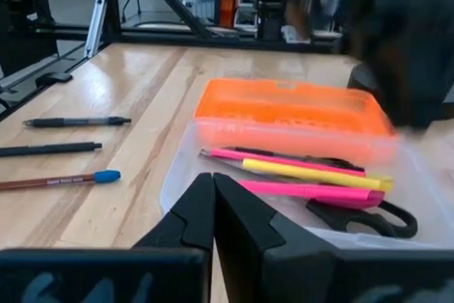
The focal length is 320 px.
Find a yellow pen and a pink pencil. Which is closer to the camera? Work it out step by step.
Yellow pen: pixel (343, 179), depth ~ 27.5 cm
Pink pencil: pixel (219, 152), depth ~ 32.0 cm
Depths: 27.5 < 32.0
Answer: yellow pen
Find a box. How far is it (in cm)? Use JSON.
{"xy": [413, 195], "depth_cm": 27.0}
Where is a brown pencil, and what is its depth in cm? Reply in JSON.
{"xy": [103, 177], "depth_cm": 30.6}
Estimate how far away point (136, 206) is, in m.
0.28
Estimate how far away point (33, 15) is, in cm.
73.8
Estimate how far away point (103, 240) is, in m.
0.25
